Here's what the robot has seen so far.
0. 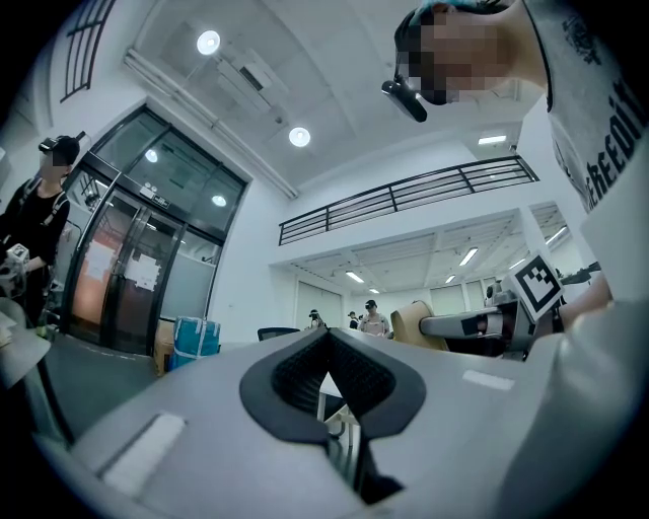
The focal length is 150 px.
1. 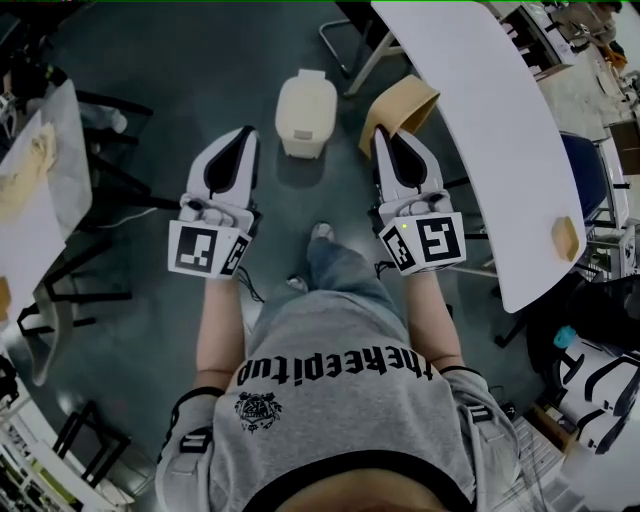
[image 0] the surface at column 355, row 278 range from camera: 434 centimetres
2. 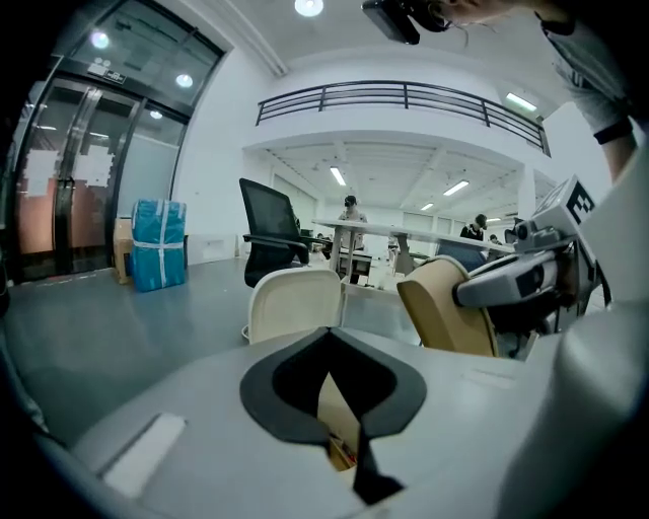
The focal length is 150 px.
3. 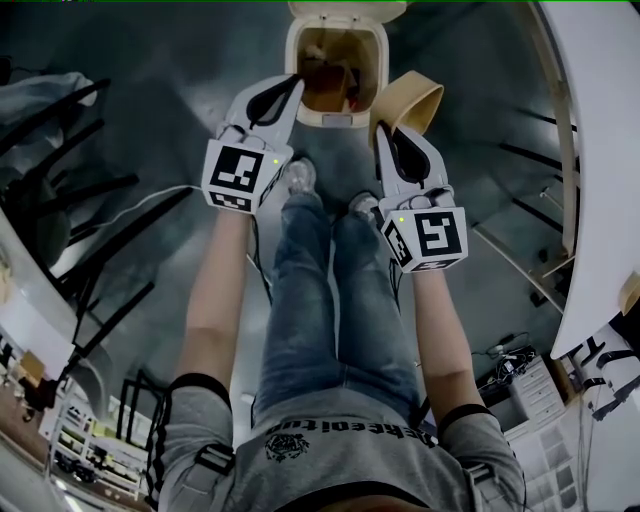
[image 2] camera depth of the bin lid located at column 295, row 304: 27 centimetres
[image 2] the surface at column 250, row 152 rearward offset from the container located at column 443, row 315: 268 centimetres
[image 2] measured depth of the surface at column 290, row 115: 239 centimetres
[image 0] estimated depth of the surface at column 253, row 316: 305 centimetres
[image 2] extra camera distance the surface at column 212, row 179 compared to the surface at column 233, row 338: 141 centimetres
